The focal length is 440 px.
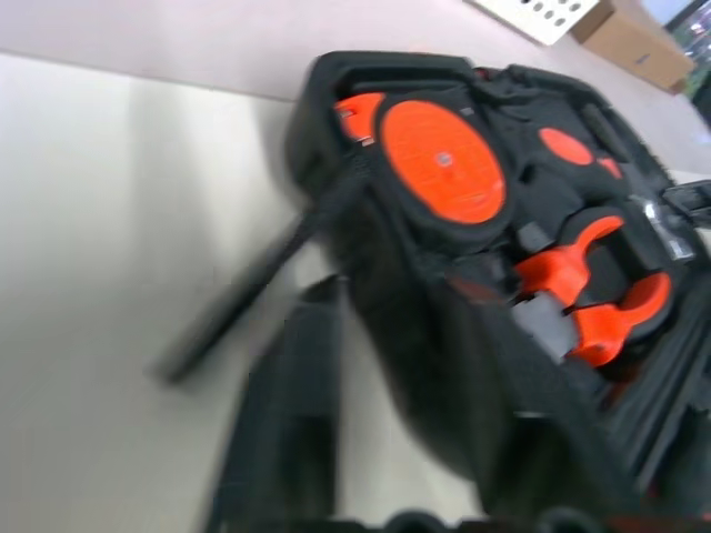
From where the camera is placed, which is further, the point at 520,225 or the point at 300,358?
the point at 520,225

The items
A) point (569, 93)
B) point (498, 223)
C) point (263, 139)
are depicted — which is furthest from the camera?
point (569, 93)

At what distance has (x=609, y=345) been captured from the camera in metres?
0.138

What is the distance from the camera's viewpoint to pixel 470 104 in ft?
0.499

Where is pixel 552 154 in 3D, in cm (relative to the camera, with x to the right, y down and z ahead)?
(8.2, -4.7, 17.8)

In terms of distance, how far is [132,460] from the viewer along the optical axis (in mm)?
87

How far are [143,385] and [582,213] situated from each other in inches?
6.36

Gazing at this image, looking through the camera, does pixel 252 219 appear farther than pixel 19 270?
Yes

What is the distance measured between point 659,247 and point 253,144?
0.180 m

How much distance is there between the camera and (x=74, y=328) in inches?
3.66

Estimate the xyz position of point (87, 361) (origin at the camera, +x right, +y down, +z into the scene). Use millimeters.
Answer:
(-56, 19, 91)

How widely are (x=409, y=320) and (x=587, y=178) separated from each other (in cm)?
12.8

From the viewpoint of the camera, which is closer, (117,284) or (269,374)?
(269,374)

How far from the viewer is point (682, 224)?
9.22 inches

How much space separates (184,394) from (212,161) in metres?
0.069

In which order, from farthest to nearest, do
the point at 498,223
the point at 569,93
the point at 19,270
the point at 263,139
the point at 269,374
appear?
the point at 569,93 → the point at 263,139 → the point at 498,223 → the point at 19,270 → the point at 269,374

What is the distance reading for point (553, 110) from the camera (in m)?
0.211

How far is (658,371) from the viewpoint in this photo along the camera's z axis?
15.1cm

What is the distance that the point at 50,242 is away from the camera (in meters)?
0.099

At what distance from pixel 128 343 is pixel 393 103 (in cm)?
9.5

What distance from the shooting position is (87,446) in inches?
3.35

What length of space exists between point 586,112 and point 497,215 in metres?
0.163

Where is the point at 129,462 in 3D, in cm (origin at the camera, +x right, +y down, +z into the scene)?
(-4.5, 3.9, 8.7)
